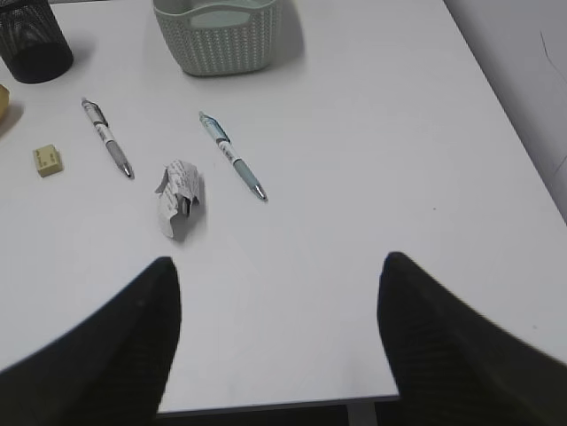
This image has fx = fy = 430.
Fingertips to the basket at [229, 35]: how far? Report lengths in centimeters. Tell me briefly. approx 42.3cm
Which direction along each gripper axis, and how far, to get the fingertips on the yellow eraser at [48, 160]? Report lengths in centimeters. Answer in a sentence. Shift 23.2cm to the left, 7.9cm down and 33.1cm forward.
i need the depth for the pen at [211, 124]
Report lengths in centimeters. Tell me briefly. 48.1cm, roughly.
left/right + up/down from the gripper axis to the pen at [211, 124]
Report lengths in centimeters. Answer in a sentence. The in-plane displacement from the gripper axis to the pen at [211, 124] amounts to 7.0cm to the left and 5.4cm down.
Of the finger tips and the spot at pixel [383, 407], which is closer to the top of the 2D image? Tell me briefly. The finger tips are closer to the top edge than the spot at pixel [383, 407].
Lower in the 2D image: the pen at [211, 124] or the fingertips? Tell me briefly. The fingertips are lower in the 2D image.
